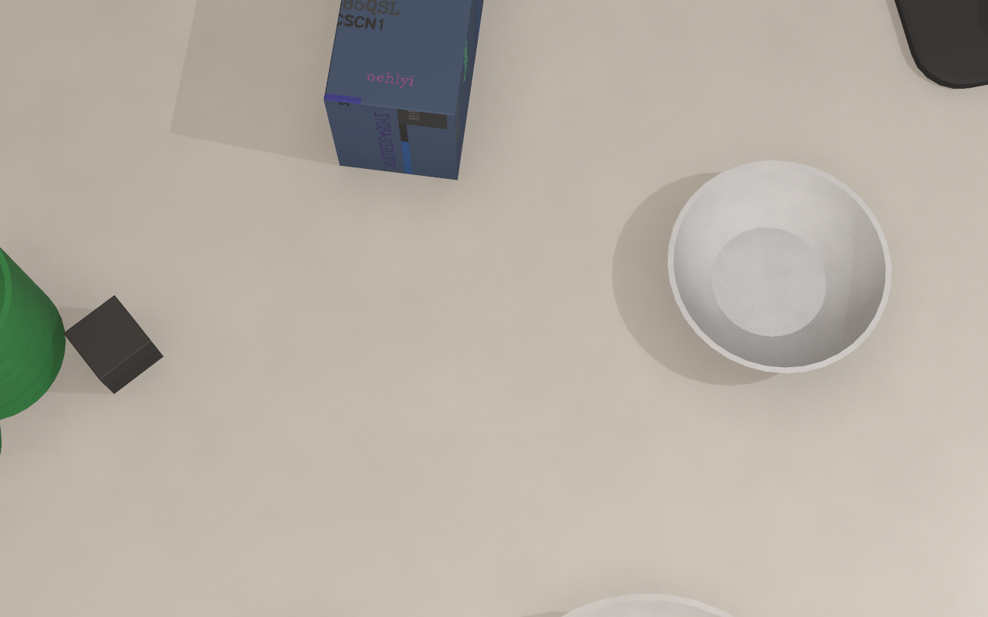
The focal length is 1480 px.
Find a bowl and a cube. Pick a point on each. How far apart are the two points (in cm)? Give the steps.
Bowl: at (779, 266), depth ≈ 79.0 cm
Cube: at (113, 345), depth ≈ 74.6 cm
Offset in the image plane ≈ 34.7 cm
Depth offset = 79.0 - 74.6 = 4.4 cm
Straight-line distance = sqrt(offset in the image plane^2 + depth offset^2) = sqrt(34.7^2 + 4.4^2) = 35.0 cm
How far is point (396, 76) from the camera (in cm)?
72.8
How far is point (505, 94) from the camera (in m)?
0.821
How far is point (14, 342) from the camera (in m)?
0.704
